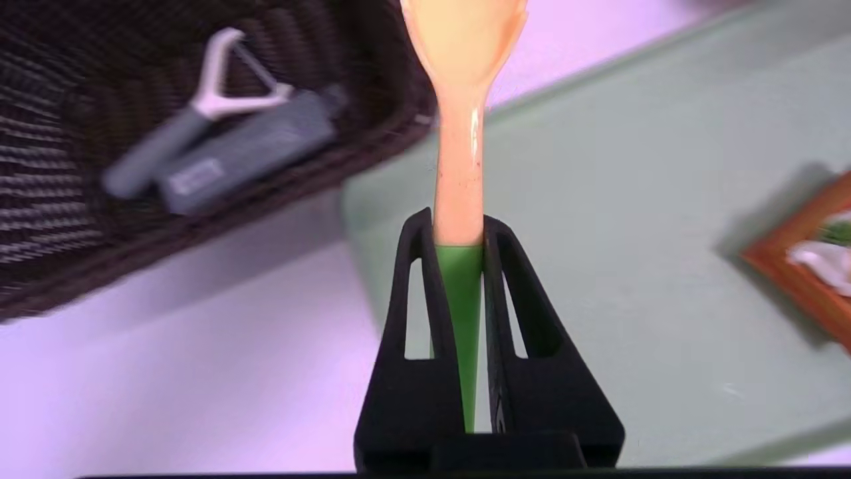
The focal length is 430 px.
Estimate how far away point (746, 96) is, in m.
0.277
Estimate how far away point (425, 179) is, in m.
0.302
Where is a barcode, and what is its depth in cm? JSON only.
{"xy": [193, 178], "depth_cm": 29.2}
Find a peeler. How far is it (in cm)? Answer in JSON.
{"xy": [128, 177], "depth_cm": 29.0}
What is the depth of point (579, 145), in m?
0.290
